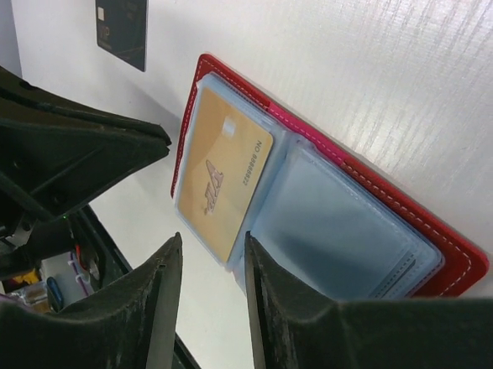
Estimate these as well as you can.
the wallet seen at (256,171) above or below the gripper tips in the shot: above
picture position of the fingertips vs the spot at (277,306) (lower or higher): higher
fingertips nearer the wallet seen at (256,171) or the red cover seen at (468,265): the wallet
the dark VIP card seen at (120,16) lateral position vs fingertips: 0.070 m left
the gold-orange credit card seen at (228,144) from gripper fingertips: 0.050 m
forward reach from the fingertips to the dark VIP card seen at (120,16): 0.176 m
